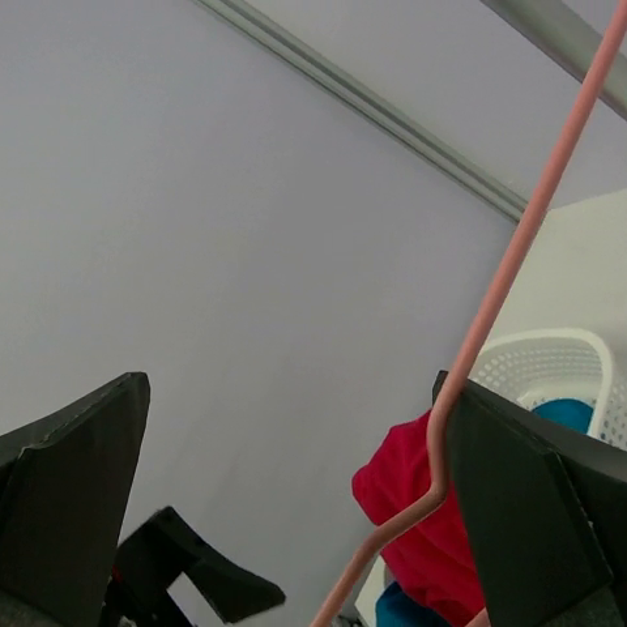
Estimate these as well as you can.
Left or right: where is the red t-shirt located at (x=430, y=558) relative to the jaws?
(A) right
(B) left
-> (A)
Project the fingertip-to-red t-shirt vector onto the approach axis: how long is it?
(A) 7.7 cm
(B) 4.8 cm
-> (B)
